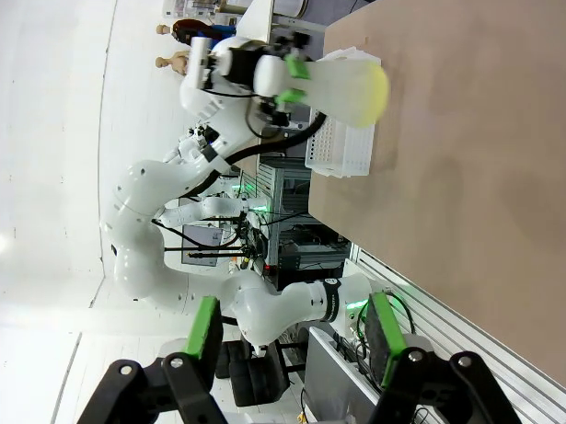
**Is point (110, 156) at less than 5000 millimetres from the camera? Return a boolean.**
True

**Is point (272, 95) at less than 200 millimetres from the camera? Return a boolean.**
False

**Is point (425, 177) at less than 300 millimetres from the camera? Return a boolean.**
False

**Is point (326, 47) at less than 500 millimetres from the camera? Return a boolean.**
False

